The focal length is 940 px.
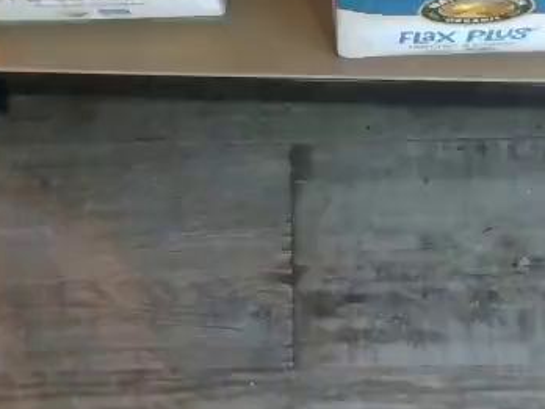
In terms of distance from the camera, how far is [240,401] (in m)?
0.557

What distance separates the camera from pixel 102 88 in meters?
0.546

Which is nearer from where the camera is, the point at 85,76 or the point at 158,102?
the point at 85,76

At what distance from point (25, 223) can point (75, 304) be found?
0.057 m

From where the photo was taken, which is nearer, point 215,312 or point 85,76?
point 85,76

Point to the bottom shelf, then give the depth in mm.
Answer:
(271, 33), 491 mm

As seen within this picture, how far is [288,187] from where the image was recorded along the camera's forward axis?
56.4 cm

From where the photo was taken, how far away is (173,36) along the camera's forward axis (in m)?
0.495

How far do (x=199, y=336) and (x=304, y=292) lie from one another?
0.066 metres

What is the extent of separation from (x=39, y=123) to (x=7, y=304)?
0.357ft

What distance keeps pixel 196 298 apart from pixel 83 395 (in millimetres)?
85

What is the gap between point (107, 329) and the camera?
1.858 feet

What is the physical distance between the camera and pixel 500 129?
1.824 feet

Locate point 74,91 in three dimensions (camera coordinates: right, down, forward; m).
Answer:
(-0.115, -0.066, 0.559)

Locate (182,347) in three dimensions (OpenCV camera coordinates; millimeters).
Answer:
(-52, 83, 562)

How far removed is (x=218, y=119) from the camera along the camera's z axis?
57.1 cm

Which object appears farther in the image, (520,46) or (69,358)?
(69,358)

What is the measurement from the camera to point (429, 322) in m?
0.550
